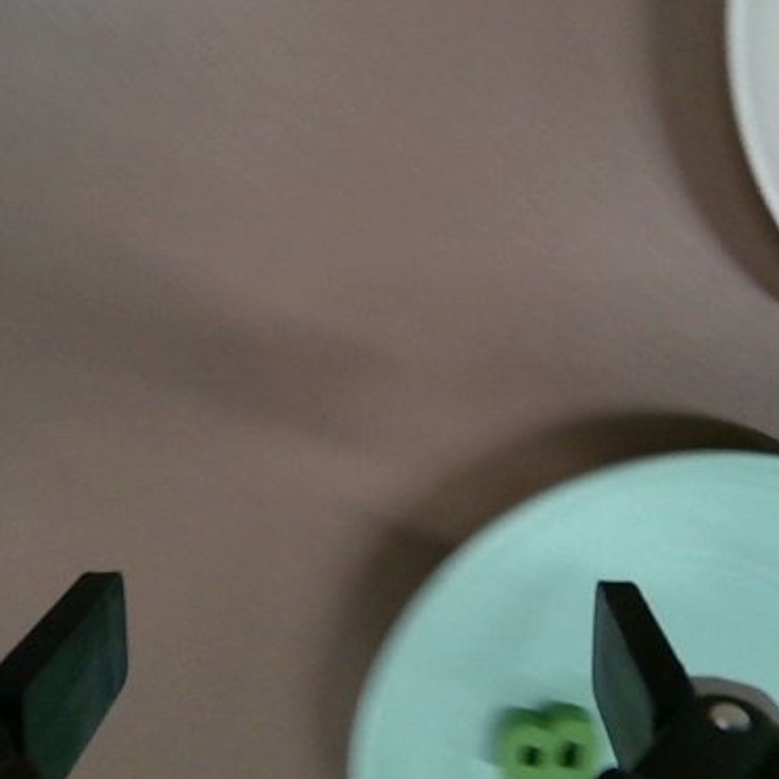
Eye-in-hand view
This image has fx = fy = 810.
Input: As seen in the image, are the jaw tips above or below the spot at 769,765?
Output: Above.
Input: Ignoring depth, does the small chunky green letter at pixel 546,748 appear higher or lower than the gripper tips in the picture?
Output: Lower.
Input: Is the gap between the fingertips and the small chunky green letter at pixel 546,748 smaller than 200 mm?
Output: Yep.
